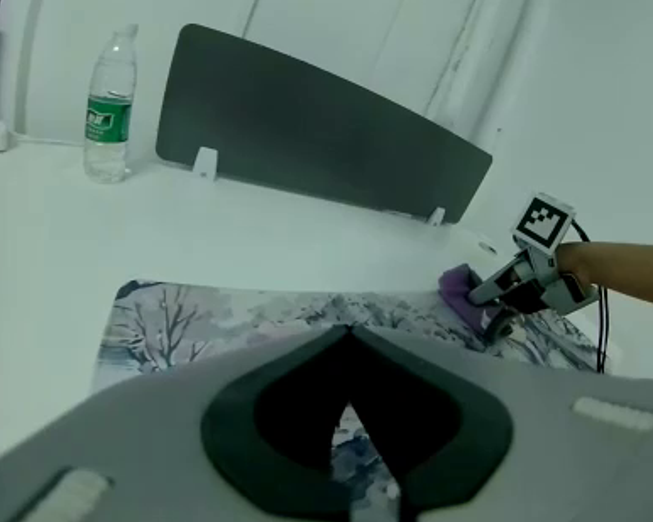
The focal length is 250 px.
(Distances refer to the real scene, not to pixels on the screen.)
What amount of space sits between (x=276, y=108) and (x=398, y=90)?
1.171 ft

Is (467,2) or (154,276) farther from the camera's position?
(467,2)

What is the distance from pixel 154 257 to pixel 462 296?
41.6 centimetres

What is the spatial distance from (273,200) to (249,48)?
0.893ft

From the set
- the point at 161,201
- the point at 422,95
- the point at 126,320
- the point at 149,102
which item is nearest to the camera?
the point at 126,320

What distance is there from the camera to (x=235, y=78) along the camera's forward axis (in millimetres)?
338

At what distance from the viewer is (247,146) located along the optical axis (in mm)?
424

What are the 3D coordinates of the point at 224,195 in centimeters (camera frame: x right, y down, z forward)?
(-17.8, -10.9, 41.6)

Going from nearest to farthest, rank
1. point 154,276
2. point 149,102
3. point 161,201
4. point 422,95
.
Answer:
1. point 154,276
2. point 161,201
3. point 149,102
4. point 422,95

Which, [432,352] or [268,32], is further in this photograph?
[268,32]

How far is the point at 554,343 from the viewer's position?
1.226 ft

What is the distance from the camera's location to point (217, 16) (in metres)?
0.333

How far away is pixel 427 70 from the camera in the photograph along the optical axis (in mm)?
520

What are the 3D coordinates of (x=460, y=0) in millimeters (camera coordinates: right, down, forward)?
(358, -676, 400)

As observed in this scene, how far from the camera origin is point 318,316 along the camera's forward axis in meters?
0.279

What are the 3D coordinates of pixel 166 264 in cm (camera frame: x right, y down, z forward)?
(-17.0, 0.9, 25.4)

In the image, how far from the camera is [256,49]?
1.032 feet

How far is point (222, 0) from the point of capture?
0.315 m

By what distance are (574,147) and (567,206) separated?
0.583 m

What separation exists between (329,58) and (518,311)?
0.619 m

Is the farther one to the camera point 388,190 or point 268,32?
point 388,190

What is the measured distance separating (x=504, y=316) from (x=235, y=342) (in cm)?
34.8

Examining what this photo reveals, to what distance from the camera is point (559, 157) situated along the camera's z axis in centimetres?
56.5
